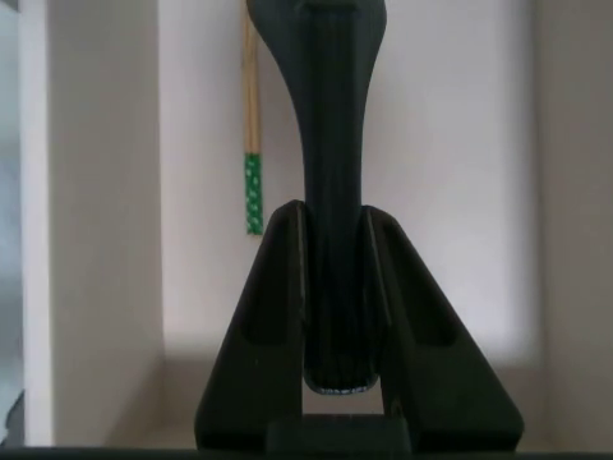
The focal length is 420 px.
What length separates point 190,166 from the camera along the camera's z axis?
37.2cm

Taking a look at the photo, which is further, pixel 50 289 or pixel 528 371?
pixel 528 371

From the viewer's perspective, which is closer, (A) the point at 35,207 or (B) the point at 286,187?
(A) the point at 35,207

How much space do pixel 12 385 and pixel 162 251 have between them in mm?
721

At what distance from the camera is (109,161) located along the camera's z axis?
11.64 inches

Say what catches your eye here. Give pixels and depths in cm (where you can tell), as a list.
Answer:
- drawer floor [456, 192]: 35.0 cm
- black spoon [330, 141]

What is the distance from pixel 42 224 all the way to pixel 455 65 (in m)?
0.33

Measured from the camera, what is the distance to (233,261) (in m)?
0.37

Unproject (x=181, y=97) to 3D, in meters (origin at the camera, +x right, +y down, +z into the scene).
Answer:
(-0.110, -0.117, 0.369)

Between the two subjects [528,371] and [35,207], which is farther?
[528,371]

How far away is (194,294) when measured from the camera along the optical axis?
1.226ft

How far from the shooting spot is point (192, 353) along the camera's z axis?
1.225ft

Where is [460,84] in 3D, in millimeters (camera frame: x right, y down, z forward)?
(129, -122, 350)

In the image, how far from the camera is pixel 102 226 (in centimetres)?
28.9

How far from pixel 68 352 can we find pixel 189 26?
283 millimetres

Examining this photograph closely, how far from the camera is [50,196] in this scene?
241mm

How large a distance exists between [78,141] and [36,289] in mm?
95

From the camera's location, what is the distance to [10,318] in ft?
2.70
